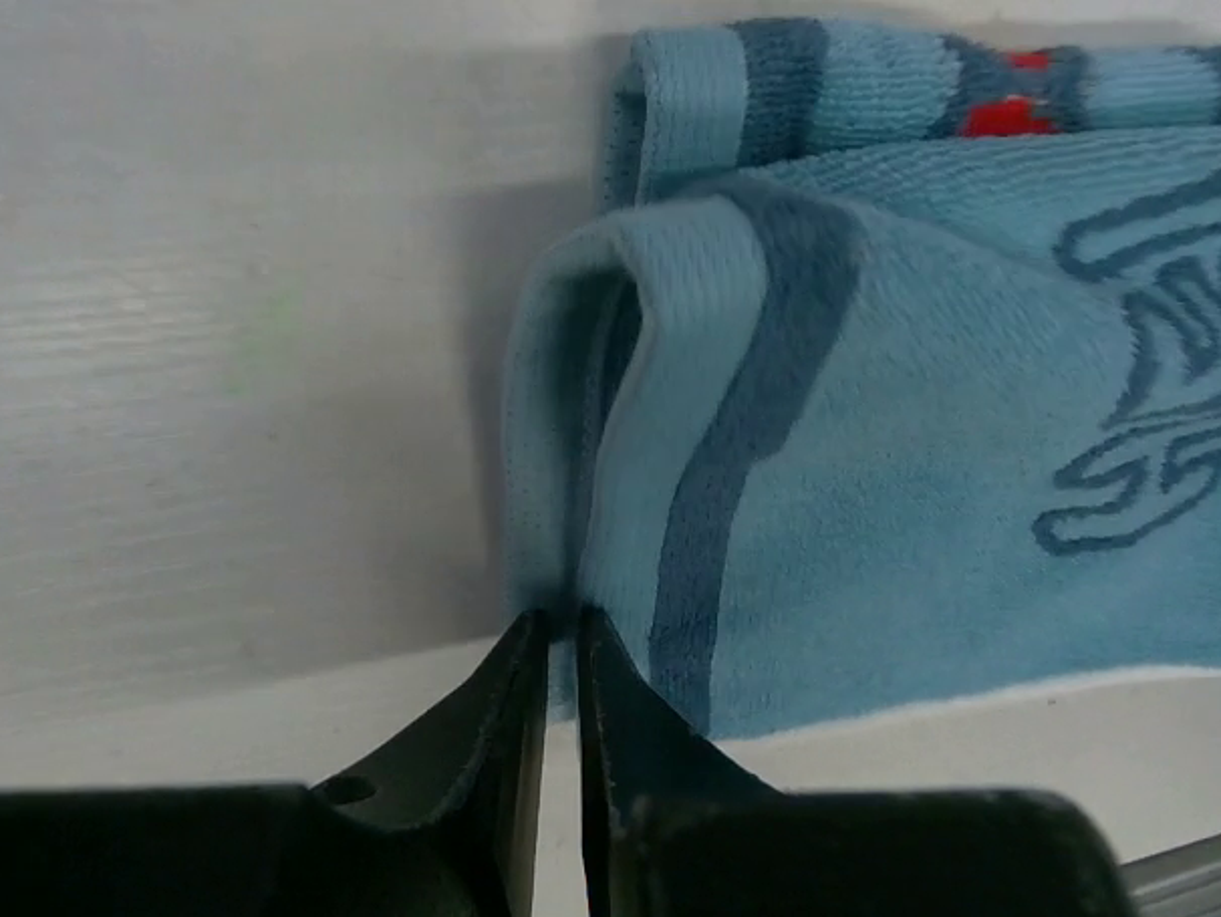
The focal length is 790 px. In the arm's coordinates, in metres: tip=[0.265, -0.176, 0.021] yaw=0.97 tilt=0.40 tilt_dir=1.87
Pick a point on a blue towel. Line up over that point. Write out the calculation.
Blue towel: at (871, 414)
Where the gripper would land: (559, 599)
Offset right in the image: about 0.055 m
Offset up in the image: about 0.039 m
Image right, in the arm's axes = (cos(yaw), sin(yaw)) = (cos(0.97), sin(0.97)) = (0.565, 0.825)
Image up, in the arm's axes = (-sin(yaw), cos(yaw)) = (-0.825, 0.565)
Move = offset right * image right + offset up * image up = 0.055 * (0.565, 0.825) + 0.039 * (-0.825, 0.565) = (-0.001, 0.067) m
Goal = tip + move = (0.265, -0.176) + (-0.001, 0.067) = (0.264, -0.109) m
Distance to move = sqrt((-0.001)^2 + 0.067^2) = 0.067 m
Lined up before the move (within 0.02 m)? 0.067 >= 0.02, so no
